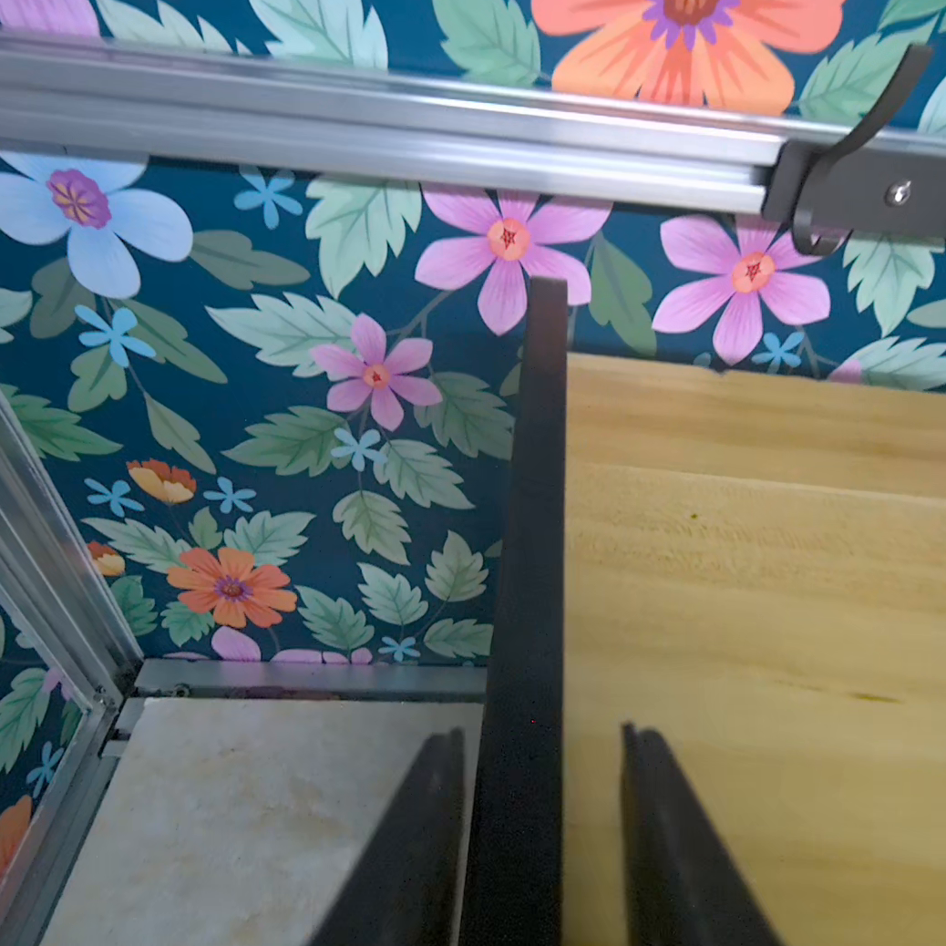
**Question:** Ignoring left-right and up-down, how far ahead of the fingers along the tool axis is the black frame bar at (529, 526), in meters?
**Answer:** 0.041 meters

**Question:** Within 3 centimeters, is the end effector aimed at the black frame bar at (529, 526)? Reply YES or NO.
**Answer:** YES

